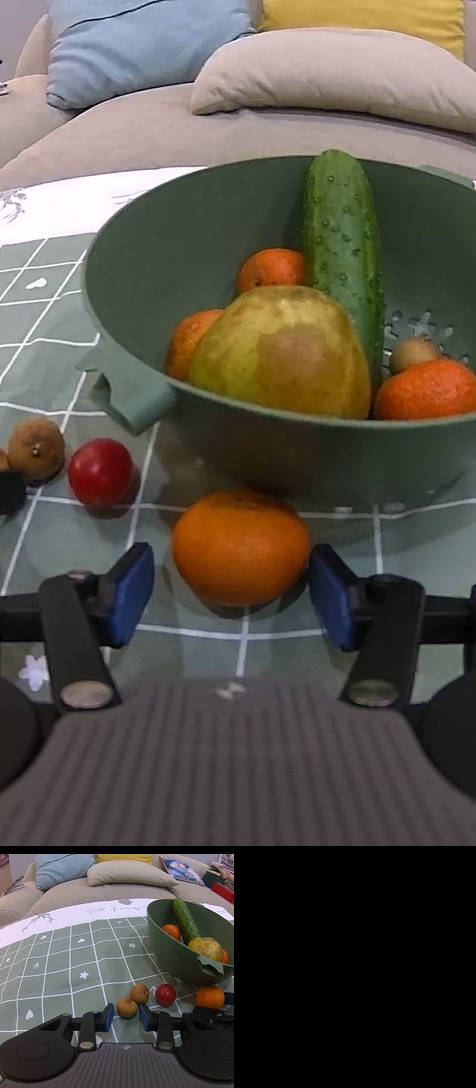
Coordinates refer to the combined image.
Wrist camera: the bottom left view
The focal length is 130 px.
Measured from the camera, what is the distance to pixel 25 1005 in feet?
0.55

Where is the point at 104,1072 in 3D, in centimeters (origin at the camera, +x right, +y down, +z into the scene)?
(-0.6, 4.1, 4.3)

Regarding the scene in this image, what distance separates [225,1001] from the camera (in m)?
0.14

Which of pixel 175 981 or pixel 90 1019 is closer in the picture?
pixel 90 1019

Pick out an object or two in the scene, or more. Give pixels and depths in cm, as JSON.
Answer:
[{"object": "green checked cloth", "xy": [54, 971], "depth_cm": 21.5}, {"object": "grey sofa", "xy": [108, 890], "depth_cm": 50.0}, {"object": "red tomato", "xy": [165, 994], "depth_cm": 16.3}]

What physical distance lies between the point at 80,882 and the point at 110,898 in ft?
1.11

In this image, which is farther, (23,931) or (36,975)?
(23,931)

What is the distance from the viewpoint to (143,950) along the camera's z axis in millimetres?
246

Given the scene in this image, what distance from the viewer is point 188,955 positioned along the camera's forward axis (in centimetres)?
13.3

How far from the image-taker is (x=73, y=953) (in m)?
0.24

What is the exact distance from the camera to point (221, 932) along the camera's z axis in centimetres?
21.5

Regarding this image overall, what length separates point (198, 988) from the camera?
0.19 meters

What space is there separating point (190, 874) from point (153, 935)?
1.04 meters

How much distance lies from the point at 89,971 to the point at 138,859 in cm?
100.5

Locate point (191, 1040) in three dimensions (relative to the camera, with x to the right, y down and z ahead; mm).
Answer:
(38, 37, 56)

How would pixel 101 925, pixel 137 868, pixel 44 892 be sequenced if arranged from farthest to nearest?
pixel 44 892 > pixel 137 868 > pixel 101 925

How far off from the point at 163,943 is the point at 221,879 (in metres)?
1.30

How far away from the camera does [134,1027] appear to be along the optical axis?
0.15 meters
